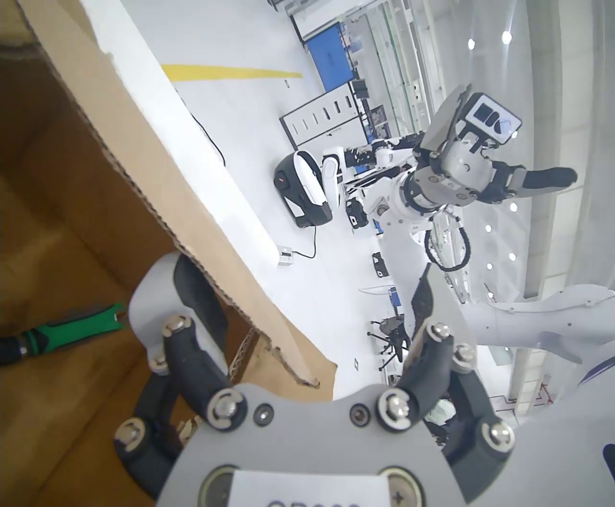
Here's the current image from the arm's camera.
Looking at this photo, is the spot at pixel (x=201, y=357) farther from the camera than the spot at pixel (x=84, y=267)? Write 1 for yes and 0 for no.

0

In terms of depth, which comes first from the camera: the spot at pixel (x=381, y=199) or the spot at pixel (x=182, y=34)?

The spot at pixel (x=381, y=199).

I'd like to know the distance between the spot at pixel (x=299, y=119) and the spot at pixel (x=201, y=357). A rough figure will do.

Approx. 3.0m.

Distance from camera to the spot at pixel (x=299, y=119): does it exceed 6.3m? Write 1 for yes and 0 for no.

0

Next, the distance between the spot at pixel (x=381, y=199) and the spot at pixel (x=261, y=86). A rough figure will do.

Approx. 2.8m.

Which object, the spot at pixel (x=261, y=86) or the spot at pixel (x=243, y=174), has more distance to the camera?

The spot at pixel (x=261, y=86).

Next, the distance between the spot at pixel (x=84, y=267) and the spot at pixel (x=182, y=34). A rough figure will do.

Approx. 2.1m.

